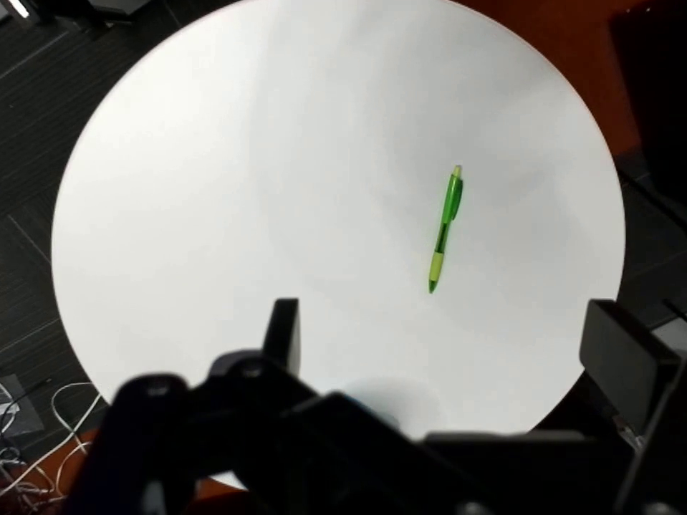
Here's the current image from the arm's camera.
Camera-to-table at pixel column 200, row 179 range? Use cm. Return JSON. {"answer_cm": 50.1}
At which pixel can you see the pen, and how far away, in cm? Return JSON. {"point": [444, 232], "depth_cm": 53.2}
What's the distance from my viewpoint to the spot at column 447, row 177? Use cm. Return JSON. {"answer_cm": 51.3}
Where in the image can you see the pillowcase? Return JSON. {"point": null}
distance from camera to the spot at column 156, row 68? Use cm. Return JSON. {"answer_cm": 46.0}
